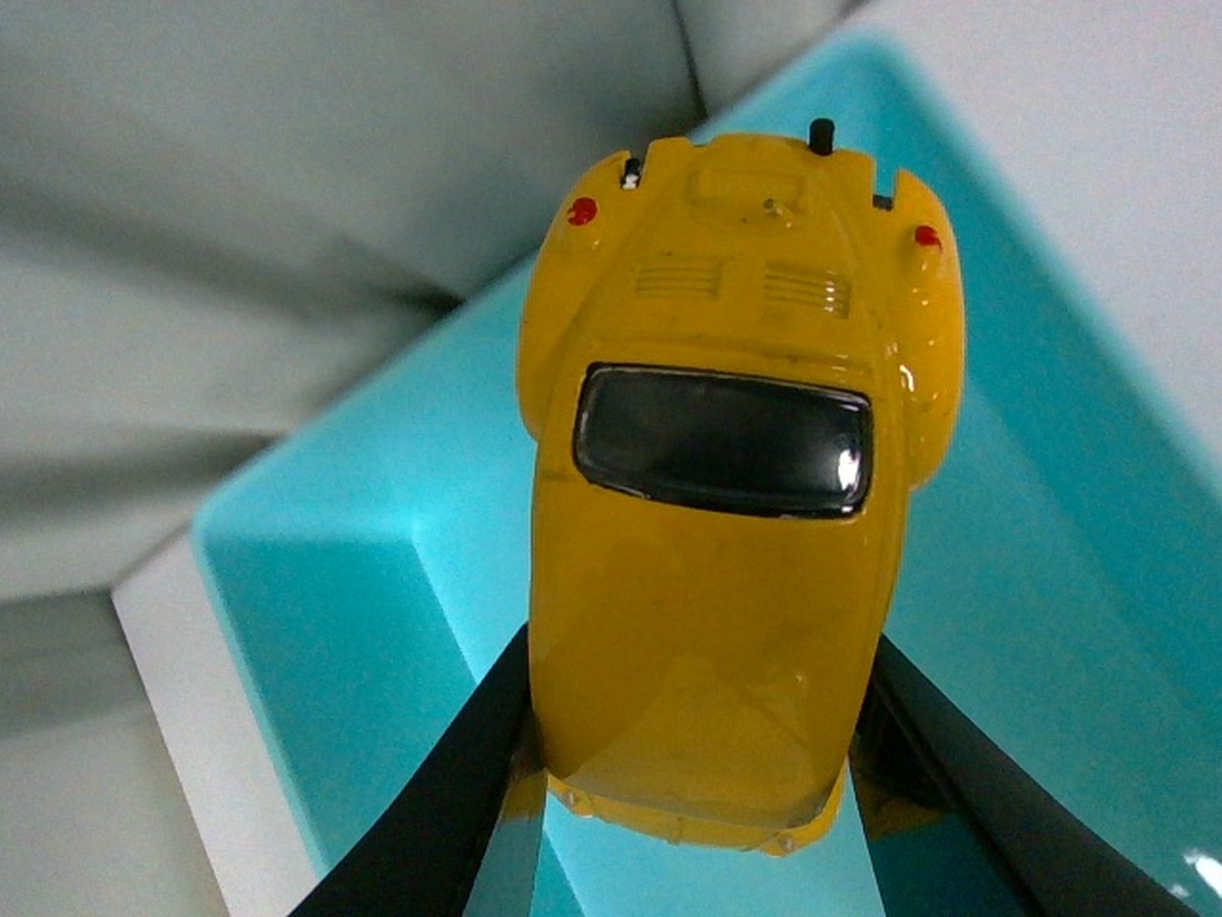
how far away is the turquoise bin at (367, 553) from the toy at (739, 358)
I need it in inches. 10.1 inches
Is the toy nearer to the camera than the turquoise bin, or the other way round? the toy
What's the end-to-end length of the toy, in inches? 3.0 inches
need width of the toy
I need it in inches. 1.4 inches
